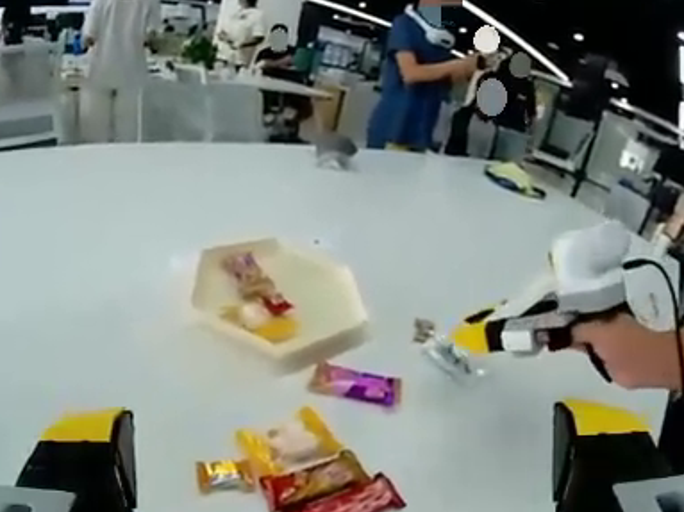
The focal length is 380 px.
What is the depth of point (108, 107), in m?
1.785
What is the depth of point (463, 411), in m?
0.351
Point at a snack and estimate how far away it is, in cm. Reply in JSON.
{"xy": [333, 380], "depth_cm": 34.6}
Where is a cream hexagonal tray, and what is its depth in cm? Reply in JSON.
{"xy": [320, 288], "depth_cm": 48.6}
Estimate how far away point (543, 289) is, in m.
0.326
